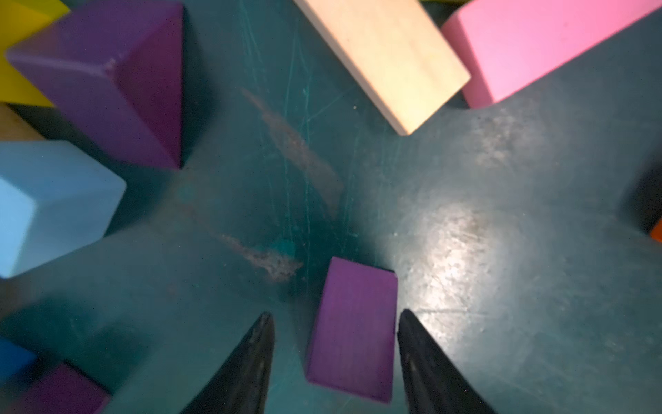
Q: Is the natural-wood block @ column 383, row 61 less than 19 centimeters from the gripper's fingertips?
A: yes
Q: Based on this wrist cam shot, is the pink oblong block @ column 537, row 47 left of where the TCP is now?
A: no
Q: how far forward must the claw go to be level with the pink oblong block @ column 537, row 47
Measure in centimeters.
A: 1.8 centimeters
Q: Compute the up-down displacement of the pink oblong block @ column 537, row 47 from the gripper's pointing axis in the tool frame. Measure in centimeters.
A: 9.4 centimeters up
